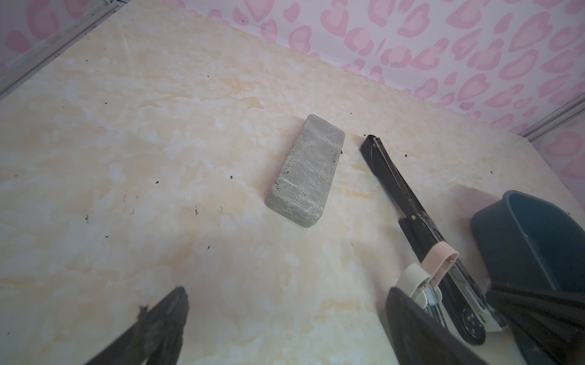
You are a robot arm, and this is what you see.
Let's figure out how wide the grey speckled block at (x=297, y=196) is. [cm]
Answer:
6.4
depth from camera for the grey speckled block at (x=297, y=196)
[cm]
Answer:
23.3
